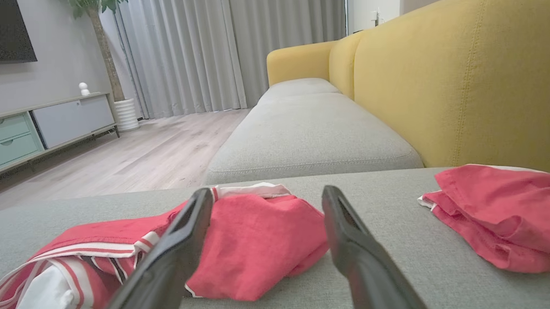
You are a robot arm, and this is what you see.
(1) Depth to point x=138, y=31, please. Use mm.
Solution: About 3628 millimeters.
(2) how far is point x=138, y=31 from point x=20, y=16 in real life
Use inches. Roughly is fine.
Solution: About 60 inches.
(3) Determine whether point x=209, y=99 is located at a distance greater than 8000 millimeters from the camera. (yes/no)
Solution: No.
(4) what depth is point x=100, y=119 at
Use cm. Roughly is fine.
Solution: About 271 centimeters.
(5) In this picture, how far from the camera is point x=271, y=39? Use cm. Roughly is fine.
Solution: About 358 centimeters.
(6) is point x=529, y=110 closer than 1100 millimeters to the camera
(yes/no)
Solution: Yes.
